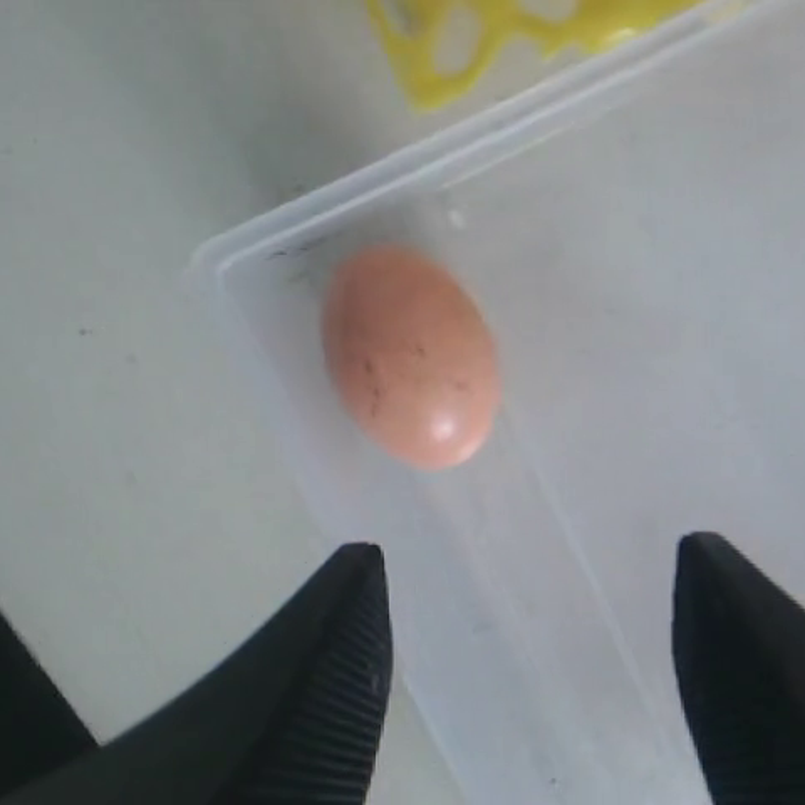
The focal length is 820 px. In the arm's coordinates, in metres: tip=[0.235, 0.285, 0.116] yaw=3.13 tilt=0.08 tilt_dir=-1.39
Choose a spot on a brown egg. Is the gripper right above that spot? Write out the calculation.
Brown egg: at (408, 342)
Where the gripper would land: (525, 367)
Error right in the picture ≈ -0.027 m
Error up in the picture ≈ 0.020 m
Picture right, in the arm's axes = (cos(yaw), sin(yaw)) = (cos(3.13), sin(3.13)) = (-1.000, 0.012)
Picture up, in the arm's axes = (-sin(yaw), cos(yaw)) = (-0.012, -1.000)
Move = error right × picture right + error up × picture up = -0.027 × (-1.000, 0.012) + 0.020 × (-0.012, -1.000) = (0.027, -0.020) m
New position = tip + move = (0.235, 0.285) + (0.027, -0.020) = (0.262, 0.265) m
Distance to move = √(0.027² + (-0.020)²) = 0.034 m
Lined up (within 0.02 m)? 0.034 ≥ 0.02, so no
